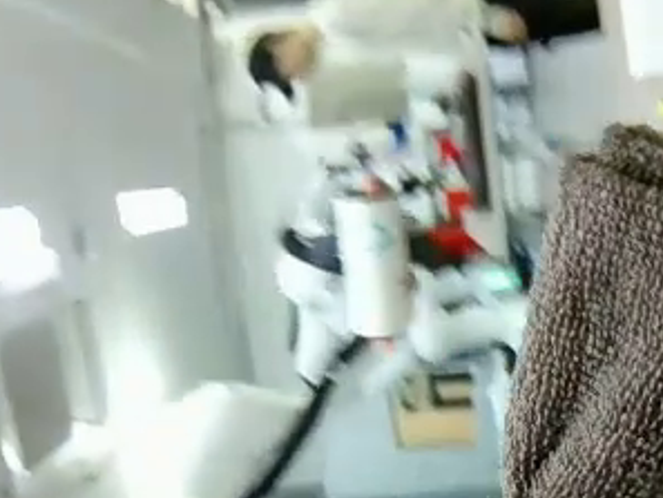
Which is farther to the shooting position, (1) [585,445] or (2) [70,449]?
(2) [70,449]

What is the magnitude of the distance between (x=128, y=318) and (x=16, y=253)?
1.109 meters

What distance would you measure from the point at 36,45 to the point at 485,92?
2.137m

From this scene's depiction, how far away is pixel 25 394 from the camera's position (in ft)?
9.451

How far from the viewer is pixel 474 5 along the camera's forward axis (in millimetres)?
2404

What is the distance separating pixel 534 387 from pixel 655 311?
0.078 ft

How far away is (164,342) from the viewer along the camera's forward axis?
4.454 m

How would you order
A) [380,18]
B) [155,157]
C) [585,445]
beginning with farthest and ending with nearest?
[155,157]
[380,18]
[585,445]

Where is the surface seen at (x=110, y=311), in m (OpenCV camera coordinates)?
(-1.059, 0.287, 3.795)

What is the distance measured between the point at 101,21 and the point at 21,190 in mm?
1464

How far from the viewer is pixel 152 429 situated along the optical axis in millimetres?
4062

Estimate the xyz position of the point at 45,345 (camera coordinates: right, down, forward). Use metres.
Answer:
(-1.144, 0.367, 3.107)

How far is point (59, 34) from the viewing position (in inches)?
141.91

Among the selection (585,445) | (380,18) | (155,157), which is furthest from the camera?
(155,157)

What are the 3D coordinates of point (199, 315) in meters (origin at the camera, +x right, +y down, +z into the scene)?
(-0.852, 0.423, 5.196)

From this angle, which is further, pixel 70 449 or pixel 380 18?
pixel 70 449

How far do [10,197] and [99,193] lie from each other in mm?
917

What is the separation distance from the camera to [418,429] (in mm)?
3144

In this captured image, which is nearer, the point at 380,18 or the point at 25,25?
the point at 380,18

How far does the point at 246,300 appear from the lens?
603.3 centimetres

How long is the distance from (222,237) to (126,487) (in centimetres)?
267.1

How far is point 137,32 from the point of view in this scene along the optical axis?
477.4 cm

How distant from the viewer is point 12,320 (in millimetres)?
2868
